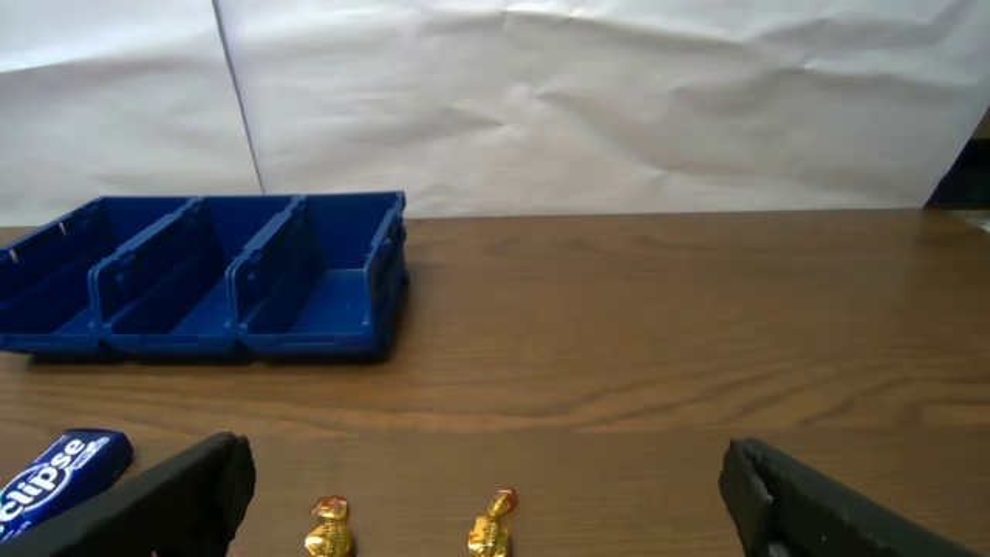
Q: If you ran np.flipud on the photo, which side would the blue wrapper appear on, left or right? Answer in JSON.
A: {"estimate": "left"}
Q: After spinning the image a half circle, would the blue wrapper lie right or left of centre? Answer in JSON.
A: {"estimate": "right"}
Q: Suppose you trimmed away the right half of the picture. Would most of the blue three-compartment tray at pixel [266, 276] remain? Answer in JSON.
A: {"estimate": "yes"}
